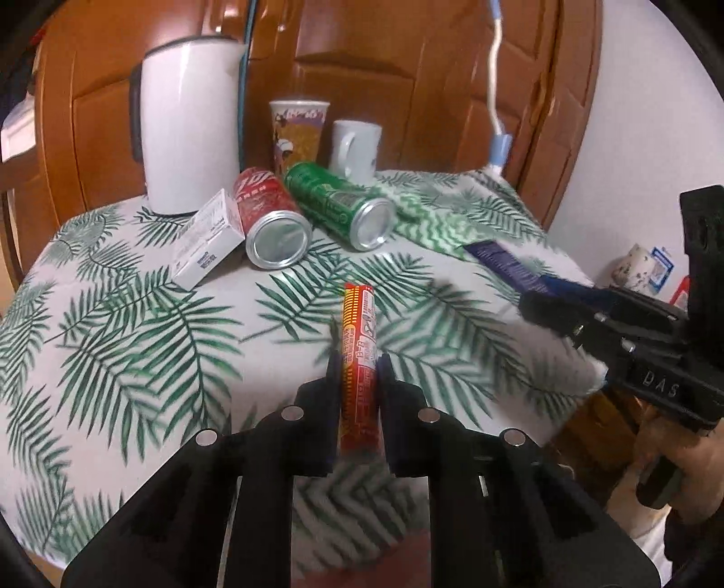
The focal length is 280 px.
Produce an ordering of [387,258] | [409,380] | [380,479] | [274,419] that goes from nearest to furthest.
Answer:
[274,419] → [380,479] → [409,380] → [387,258]

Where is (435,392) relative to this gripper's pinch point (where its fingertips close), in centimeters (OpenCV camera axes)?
(4.8, 2.5, 3.5)

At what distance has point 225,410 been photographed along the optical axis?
0.445ft

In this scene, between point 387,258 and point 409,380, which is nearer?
point 409,380

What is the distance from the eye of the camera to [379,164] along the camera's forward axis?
0.513 meters

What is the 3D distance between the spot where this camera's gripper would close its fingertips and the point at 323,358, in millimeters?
50

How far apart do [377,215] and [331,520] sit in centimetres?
23.7

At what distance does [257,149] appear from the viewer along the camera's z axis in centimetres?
39.6

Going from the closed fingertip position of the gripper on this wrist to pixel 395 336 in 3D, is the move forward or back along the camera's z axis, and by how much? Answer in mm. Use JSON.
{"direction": "forward", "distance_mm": 67}

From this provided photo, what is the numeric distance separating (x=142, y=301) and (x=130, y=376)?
0.244 feet

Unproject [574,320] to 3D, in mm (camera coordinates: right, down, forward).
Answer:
(124, 13, 127)

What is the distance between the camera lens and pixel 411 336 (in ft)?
0.654

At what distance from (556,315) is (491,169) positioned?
0.417 metres

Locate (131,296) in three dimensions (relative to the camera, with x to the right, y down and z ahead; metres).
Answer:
(-0.200, -0.002, 0.184)

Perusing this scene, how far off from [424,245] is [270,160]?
0.310 m

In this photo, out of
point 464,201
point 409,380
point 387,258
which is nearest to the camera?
point 409,380

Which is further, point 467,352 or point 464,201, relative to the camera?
point 464,201

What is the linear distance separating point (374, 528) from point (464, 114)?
2.284 feet

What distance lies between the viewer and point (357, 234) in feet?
0.815

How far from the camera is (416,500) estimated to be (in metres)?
0.113

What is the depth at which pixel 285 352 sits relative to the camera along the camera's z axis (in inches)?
6.83

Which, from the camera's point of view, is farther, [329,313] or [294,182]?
[294,182]

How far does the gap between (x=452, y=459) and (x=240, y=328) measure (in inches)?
6.38

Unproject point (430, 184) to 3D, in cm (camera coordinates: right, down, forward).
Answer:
(12.4, -20.1, 45.7)

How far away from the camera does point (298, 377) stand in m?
0.161

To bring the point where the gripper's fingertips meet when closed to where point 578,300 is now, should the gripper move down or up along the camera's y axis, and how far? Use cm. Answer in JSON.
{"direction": "up", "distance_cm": 3.3}

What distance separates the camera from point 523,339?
21.3 centimetres
